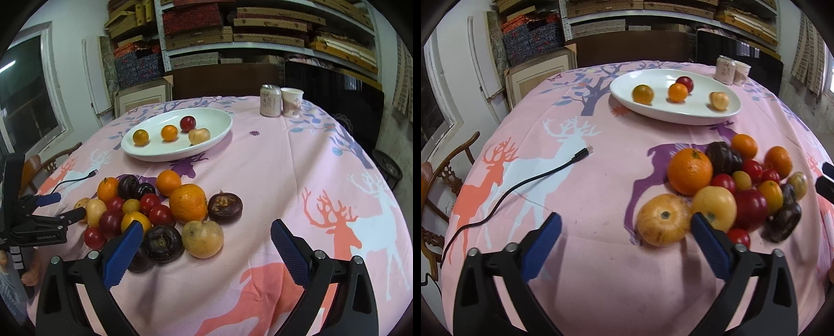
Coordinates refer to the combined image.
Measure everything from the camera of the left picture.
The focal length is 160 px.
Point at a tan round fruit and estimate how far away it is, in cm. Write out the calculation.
Position in the image: (203, 239)
Edge pixels: (181, 240), (224, 238)
Size in pixels = √((224 − 181)² + (240 − 238)²) = 43 px
Actual size ≈ 4.0 cm
Depth = focal length × actual size / size in pixels = 160 × 4.0 / 43 = 14.9 cm
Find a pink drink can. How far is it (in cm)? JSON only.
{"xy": [270, 101], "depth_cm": 38.7}
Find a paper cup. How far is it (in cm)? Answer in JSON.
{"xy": [292, 102], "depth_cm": 37.7}
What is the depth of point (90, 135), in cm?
113.5
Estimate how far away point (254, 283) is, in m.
0.12
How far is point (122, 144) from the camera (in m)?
0.30
